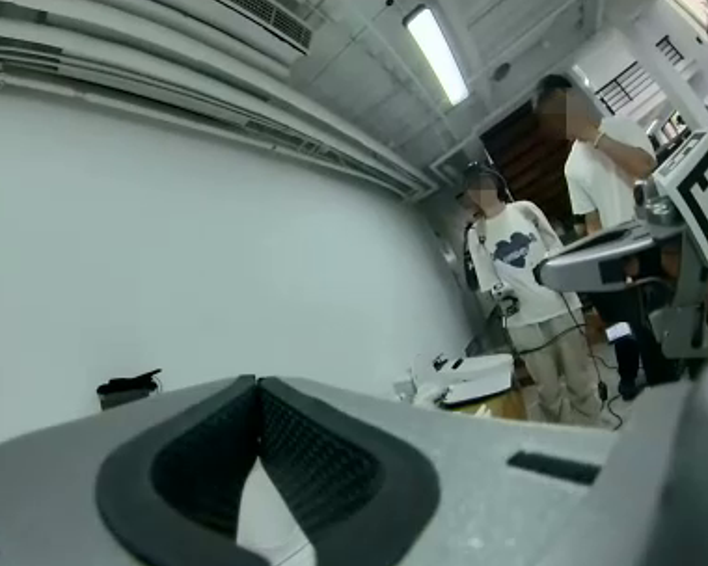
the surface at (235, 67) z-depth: 117 centimetres
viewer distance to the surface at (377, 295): 241 centimetres
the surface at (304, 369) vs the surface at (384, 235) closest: The surface at (304, 369)
